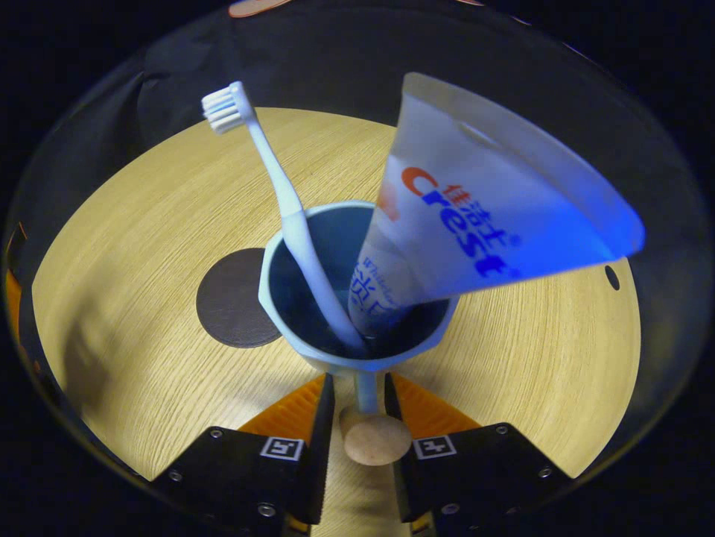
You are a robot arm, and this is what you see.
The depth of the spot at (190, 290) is 18.4 cm.
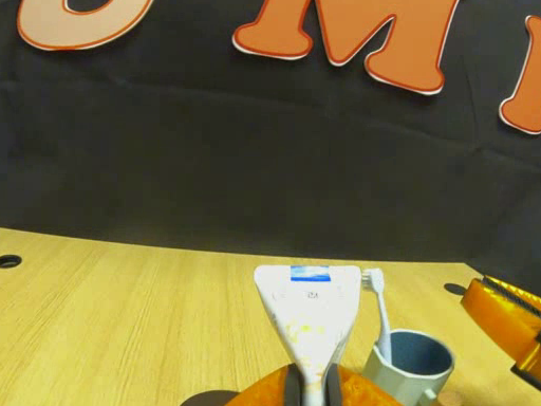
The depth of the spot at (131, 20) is 47.7 cm.
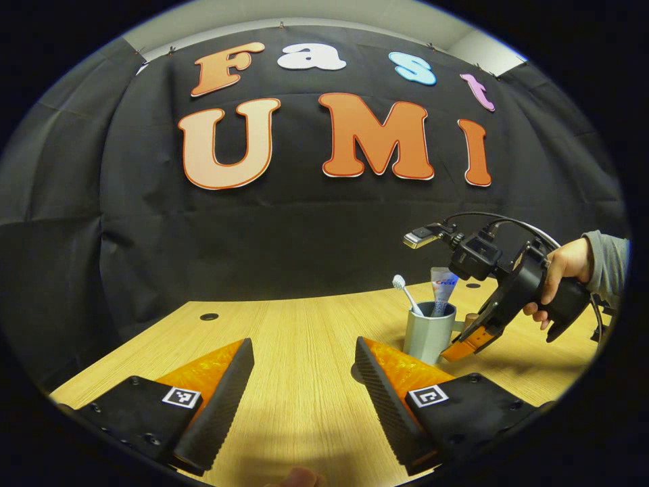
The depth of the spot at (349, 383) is 27.0 cm.
